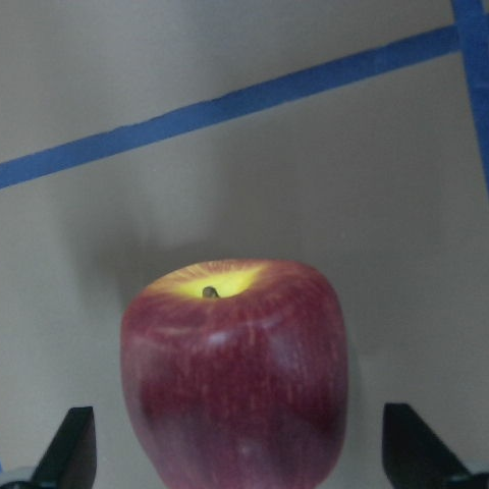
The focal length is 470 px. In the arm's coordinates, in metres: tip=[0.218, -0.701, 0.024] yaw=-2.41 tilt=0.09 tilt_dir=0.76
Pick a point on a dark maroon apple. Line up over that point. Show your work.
Dark maroon apple: pixel (233, 351)
Going straight down, the gripper lands at: (236, 415)
Error right in the image ≈ 0.000 m
Error up in the image ≈ 0.025 m
Image right, in the arm's axes = (cos(yaw), sin(yaw)) = (cos(-2.41), sin(-2.41)) = (-0.744, -0.668)
Image up, in the arm's axes = (-sin(yaw), cos(yaw)) = (0.668, -0.744)
Move = error right * image right + error up * image up = 0.000 * (-0.744, -0.668) + 0.025 * (0.668, -0.744) = (0.017, -0.019) m
Goal = tip + move = (0.218, -0.701) + (0.017, -0.019) = (0.235, -0.720) m
Distance to move = sqrt(0.017^2 + (-0.019)^2) = 0.025 m
Lined up already (within 0.02 m)? 0.025 >= 0.02, so no
